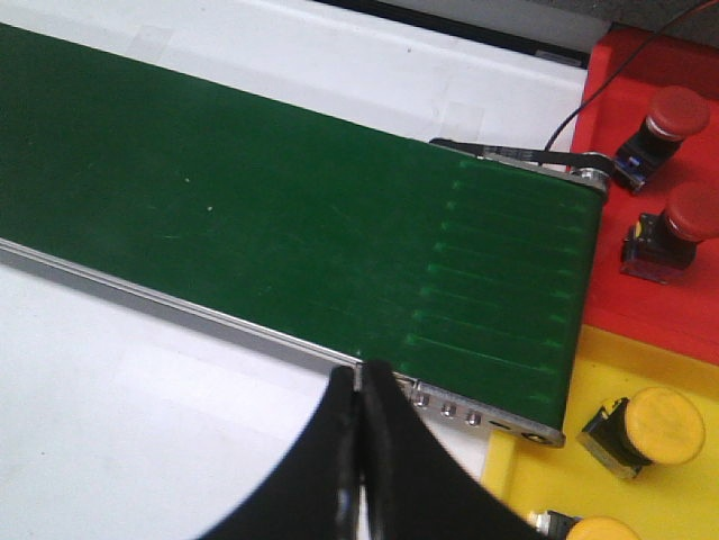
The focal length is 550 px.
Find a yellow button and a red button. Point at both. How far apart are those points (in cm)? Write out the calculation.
Yellow button: at (665, 424), depth ≈ 27.9 cm
Red button: at (677, 109), depth ≈ 35.4 cm
Gap in the image plane ≈ 18.4 cm
Depth gap = 35.4 − 27.9 = 7.5 cm
Total distance = √(gap in the image plane² + depth gap²) = √(18.4² + 7.5²) = 19.9 cm
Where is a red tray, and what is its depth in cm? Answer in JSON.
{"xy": [675, 317], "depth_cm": 37.7}
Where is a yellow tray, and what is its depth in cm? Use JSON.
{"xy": [670, 503], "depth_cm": 33.1}
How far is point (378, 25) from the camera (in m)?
0.492
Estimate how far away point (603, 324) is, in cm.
34.5
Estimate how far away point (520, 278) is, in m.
0.317
